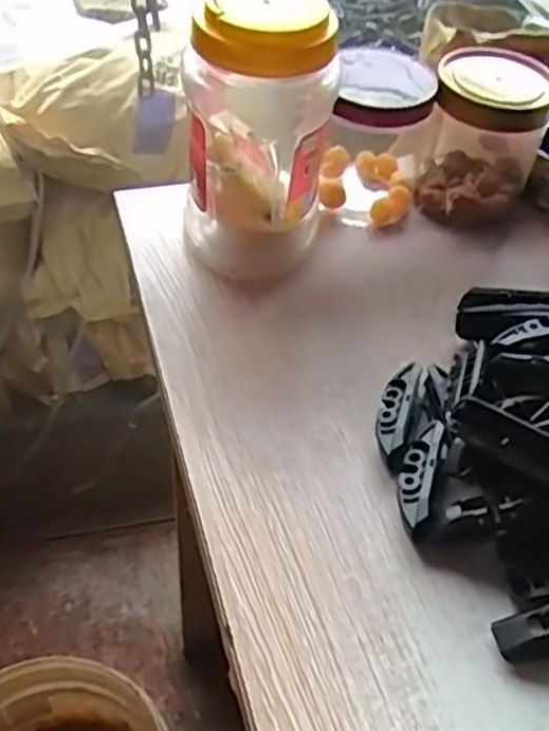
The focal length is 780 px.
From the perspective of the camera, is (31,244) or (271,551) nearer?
(271,551)

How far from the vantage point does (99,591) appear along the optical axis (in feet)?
3.866

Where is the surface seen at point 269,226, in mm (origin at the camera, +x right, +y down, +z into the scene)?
(-3, -95, 531)

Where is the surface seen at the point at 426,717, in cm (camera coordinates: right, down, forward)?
(6.9, 15.9, 35.0)

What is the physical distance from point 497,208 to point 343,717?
0.396m

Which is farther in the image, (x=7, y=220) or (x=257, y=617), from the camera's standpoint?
(x=7, y=220)

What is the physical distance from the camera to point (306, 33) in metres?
0.449

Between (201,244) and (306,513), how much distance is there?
229mm

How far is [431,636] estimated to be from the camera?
0.375 m

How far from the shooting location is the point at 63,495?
1214 millimetres

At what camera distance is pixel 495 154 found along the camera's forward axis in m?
0.633

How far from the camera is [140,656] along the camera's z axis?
3.685 feet

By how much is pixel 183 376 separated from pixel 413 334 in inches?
6.31

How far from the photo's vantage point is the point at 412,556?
0.403 meters

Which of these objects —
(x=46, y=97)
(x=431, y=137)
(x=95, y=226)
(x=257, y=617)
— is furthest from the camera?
(x=95, y=226)

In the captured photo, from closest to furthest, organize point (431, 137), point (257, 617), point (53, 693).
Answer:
point (257, 617), point (431, 137), point (53, 693)

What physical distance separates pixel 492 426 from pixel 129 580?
35.65 inches

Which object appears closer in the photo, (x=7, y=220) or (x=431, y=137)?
(x=431, y=137)

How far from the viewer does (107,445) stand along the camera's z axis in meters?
1.236

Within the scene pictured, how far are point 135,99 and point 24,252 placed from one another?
1.014 feet

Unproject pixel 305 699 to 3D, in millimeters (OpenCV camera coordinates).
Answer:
(14, 151, 351)

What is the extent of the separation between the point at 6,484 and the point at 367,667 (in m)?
1.007

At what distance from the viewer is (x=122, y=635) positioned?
1.138m
